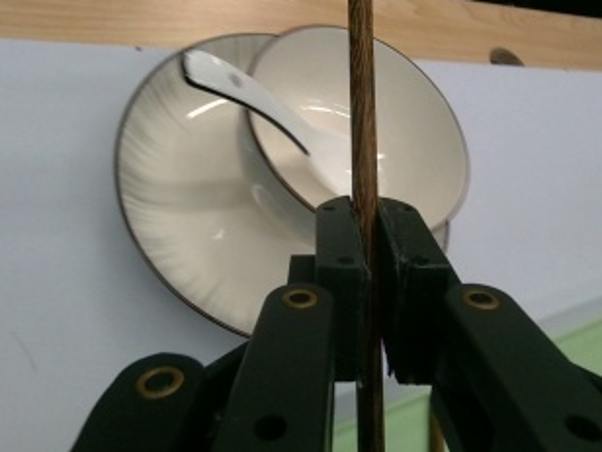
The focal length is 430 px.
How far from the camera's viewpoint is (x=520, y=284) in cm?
29.2

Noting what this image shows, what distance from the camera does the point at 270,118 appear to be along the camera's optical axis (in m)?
0.176

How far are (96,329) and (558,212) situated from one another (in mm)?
337

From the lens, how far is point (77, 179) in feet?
0.719

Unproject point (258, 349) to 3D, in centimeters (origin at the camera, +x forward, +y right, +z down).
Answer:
(6.2, -0.6, 1.8)

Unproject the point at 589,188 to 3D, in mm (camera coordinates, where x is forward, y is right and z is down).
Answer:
(360, 254, -33)

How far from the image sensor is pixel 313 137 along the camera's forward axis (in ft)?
0.693

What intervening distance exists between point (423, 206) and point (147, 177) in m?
0.139

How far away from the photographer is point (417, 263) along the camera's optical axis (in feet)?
0.256

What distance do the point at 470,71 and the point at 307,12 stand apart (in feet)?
0.491

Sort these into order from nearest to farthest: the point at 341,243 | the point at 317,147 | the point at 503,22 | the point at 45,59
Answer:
the point at 341,243 → the point at 317,147 → the point at 45,59 → the point at 503,22

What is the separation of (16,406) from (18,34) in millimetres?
203

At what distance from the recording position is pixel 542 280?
0.300 meters

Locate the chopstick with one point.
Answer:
(362, 110)

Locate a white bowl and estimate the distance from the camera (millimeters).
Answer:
(395, 118), 235 millimeters

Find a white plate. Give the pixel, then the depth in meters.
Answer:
(171, 218), 0.216 meters

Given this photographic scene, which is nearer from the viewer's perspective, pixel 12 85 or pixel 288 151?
pixel 288 151

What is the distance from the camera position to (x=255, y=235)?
230 mm

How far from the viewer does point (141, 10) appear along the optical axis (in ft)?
0.927

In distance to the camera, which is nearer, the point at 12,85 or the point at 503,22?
the point at 12,85

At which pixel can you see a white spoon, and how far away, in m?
(243, 89), 0.167 m
